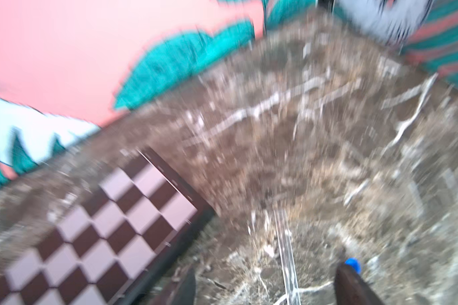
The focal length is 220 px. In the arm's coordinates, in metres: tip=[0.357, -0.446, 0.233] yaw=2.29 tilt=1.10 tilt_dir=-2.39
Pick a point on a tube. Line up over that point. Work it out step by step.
Tube: at (289, 282)
Spot straight below the gripper: (273, 303)
Gap right in the picture ≈ 0.019 m
Gap up in the picture ≈ 0.019 m
Picture right, in the arm's axes = (cos(yaw), sin(yaw)) = (cos(2.29), sin(2.29)) = (-0.659, 0.752)
Picture up, in the arm's axes = (-sin(yaw), cos(yaw)) = (-0.752, -0.659)
Move = gap right · picture right + gap up · picture up = 0.019 · (-0.659, 0.752) + 0.019 · (-0.752, -0.659) = (-0.027, 0.002) m
Target = tip + move = (0.357, -0.446) + (-0.027, 0.002) = (0.330, -0.444) m
Distance to move = √((-0.027)² + 0.002²) = 0.027 m
Lined up before the move (within 0.02 m)? 0.027 ≥ 0.02, so no
